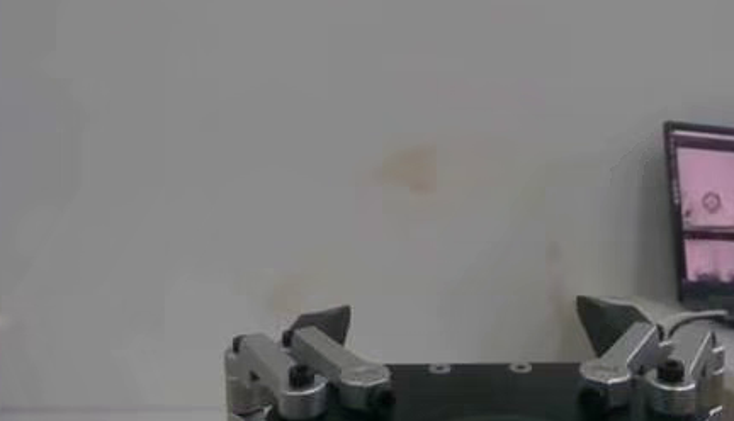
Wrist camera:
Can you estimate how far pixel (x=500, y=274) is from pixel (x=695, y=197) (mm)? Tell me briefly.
My estimate is 298 mm.

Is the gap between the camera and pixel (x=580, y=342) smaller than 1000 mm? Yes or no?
Yes.

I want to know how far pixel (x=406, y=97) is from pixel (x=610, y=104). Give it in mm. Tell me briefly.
Close to 303 mm.

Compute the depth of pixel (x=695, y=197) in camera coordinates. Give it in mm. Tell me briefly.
Estimated at 735 mm.

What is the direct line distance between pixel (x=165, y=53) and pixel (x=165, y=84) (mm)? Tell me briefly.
About 38 mm.

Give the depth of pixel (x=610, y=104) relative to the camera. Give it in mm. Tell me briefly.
Estimated at 776 mm.

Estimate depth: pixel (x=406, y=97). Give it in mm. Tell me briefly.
750 mm or so.

